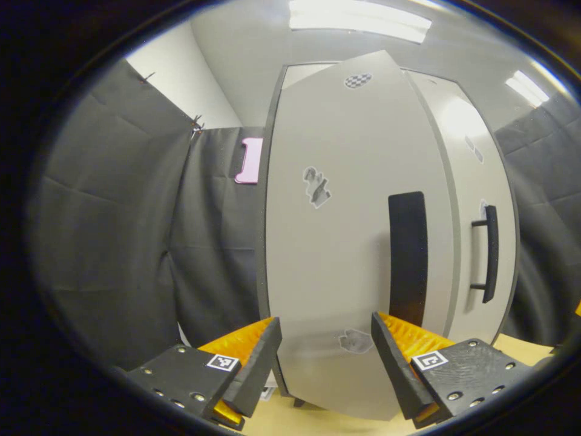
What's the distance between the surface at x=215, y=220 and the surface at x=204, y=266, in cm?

30.0 centimeters.

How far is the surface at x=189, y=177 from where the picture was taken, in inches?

42.1 inches.

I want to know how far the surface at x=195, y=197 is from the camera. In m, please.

1.051 meters.

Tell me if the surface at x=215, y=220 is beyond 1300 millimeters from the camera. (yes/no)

No.

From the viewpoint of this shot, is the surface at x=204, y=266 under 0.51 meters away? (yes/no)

No.

